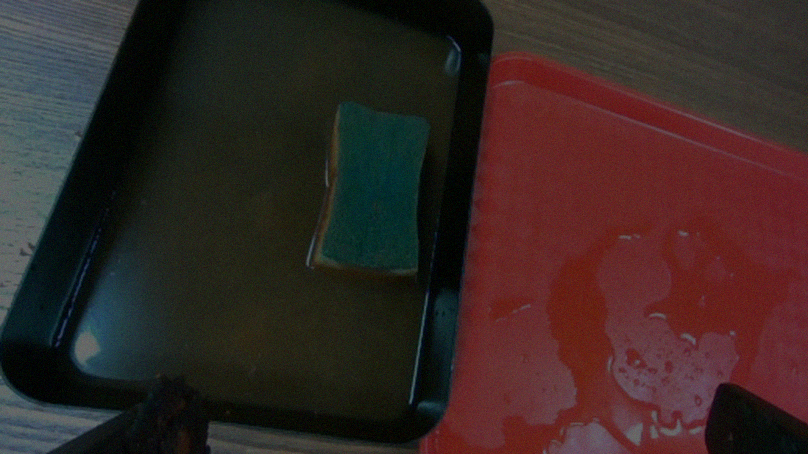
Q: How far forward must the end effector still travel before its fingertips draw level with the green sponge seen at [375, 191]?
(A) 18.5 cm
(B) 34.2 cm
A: A
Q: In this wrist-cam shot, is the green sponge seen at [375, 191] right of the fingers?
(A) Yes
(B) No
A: B
